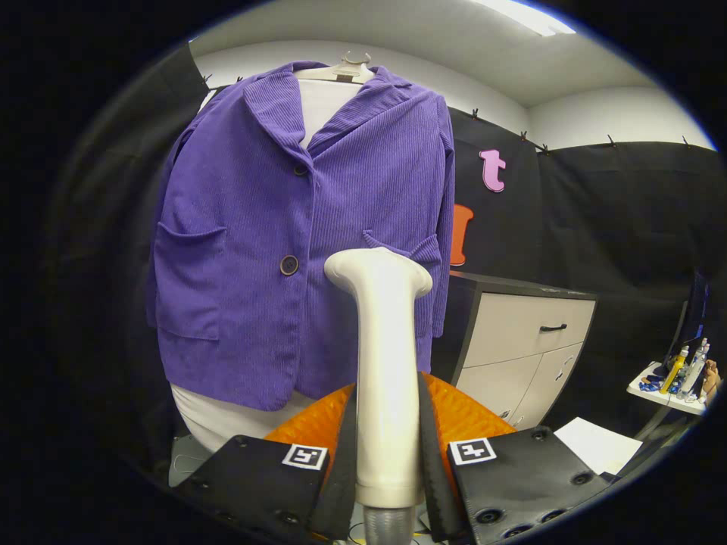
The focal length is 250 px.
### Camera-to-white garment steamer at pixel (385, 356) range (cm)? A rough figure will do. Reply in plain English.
About 12 centimetres.

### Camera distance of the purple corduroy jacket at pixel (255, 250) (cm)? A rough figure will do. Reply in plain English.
25 centimetres or so.

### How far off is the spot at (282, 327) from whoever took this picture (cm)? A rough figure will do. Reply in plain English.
Maybe 25 centimetres.

